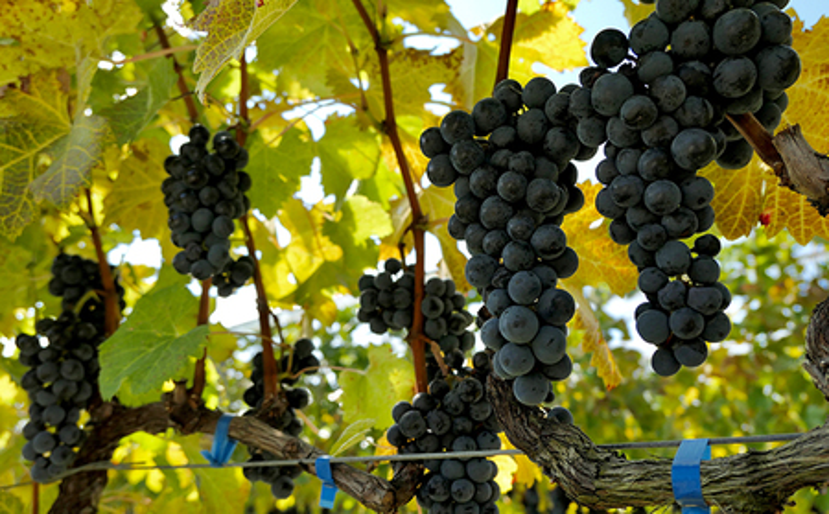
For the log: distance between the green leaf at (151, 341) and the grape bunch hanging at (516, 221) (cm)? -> 34
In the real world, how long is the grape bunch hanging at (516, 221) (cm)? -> 17
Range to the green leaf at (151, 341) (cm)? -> 69
